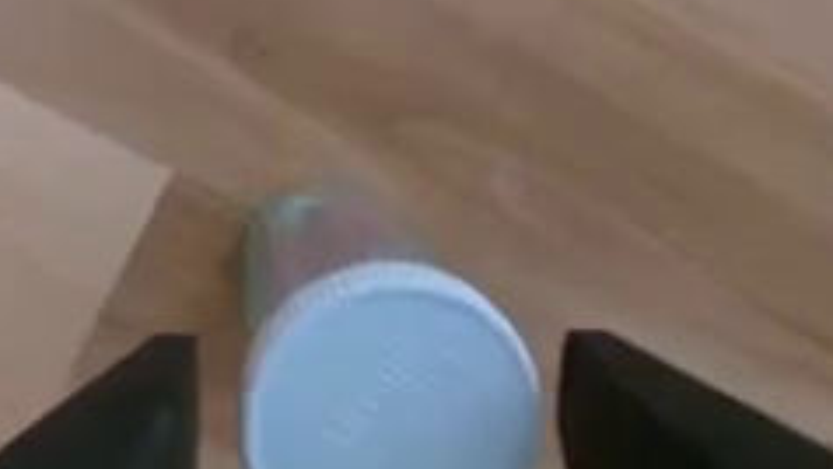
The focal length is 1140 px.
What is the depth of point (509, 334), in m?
0.095
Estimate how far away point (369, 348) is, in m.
0.093
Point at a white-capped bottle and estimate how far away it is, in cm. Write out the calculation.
Pixel: (386, 404)
Edges: (243, 373), (537, 379)
Size in pixels = sqrt((537 - 243)^2 + (379 - 373)^2) = 294 px
Physical size ≈ 2.5 cm
Distance from the camera = focal length * physical size / size in pixels = 1140 * 2.5 / 294 = 9.7 cm
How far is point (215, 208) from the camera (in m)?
0.154
